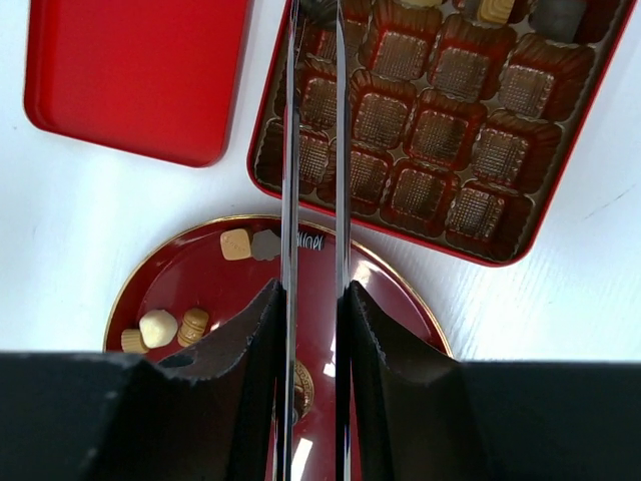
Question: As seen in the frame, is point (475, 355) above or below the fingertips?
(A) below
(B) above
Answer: A

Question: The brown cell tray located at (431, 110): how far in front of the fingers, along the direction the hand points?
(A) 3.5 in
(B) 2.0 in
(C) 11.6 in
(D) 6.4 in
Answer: D

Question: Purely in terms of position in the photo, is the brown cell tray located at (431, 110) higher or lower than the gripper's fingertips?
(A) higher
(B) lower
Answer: A

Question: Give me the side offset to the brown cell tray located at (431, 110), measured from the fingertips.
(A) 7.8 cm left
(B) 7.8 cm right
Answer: B

